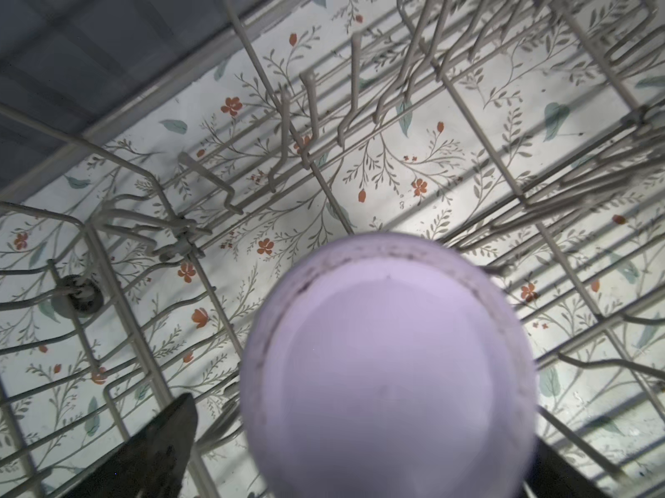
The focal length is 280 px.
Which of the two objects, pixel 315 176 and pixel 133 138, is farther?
pixel 133 138

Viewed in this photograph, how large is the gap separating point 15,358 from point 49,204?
0.453ft

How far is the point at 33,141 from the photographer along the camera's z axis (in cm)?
27.2

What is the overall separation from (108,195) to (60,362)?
0.149 m

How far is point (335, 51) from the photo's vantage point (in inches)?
9.81

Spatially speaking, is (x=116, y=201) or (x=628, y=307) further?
(x=116, y=201)

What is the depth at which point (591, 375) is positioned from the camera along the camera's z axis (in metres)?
0.205

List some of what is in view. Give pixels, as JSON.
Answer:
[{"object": "lilac cup", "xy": [387, 366]}]

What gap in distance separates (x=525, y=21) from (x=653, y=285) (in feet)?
0.716

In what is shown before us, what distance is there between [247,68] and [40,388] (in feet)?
1.029

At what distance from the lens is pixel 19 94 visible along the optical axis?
0.237 m

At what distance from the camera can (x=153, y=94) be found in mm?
269

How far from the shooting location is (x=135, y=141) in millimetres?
265

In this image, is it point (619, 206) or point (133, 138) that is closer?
point (619, 206)

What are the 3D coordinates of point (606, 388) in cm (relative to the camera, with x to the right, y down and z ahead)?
(20.1, 9.6, 20.3)

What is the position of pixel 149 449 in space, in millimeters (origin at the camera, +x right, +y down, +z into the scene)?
(-47, 48, 71)

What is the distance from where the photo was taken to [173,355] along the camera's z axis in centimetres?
24.4

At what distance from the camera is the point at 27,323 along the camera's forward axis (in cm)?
26.4
